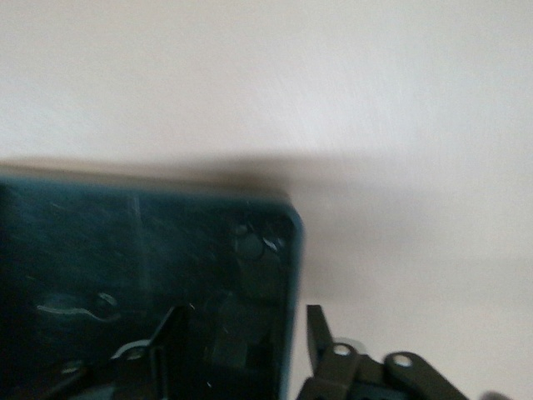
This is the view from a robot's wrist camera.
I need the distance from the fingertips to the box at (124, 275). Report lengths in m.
About 0.134 m.
